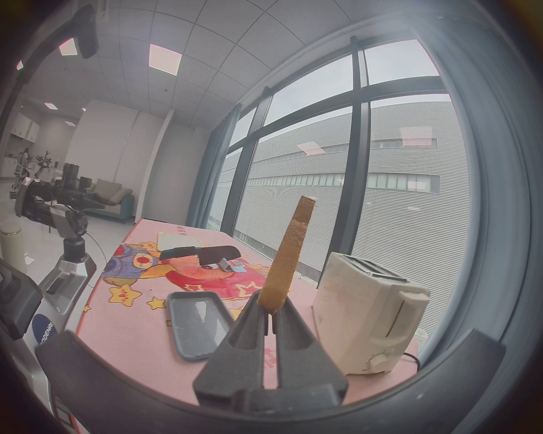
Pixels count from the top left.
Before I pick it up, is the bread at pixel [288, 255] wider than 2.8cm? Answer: no
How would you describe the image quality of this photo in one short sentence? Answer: The view is strongly curved by a wide-angle lens and looks slightly hazy.
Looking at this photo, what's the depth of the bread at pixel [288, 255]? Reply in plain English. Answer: 7.5cm or so.
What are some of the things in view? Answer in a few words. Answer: Toaster, tray, patterned tablecloth, gripper, windows, curtains, robot arm
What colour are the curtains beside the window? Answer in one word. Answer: Blue
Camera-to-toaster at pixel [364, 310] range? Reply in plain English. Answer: I'd estimate 14.9cm.
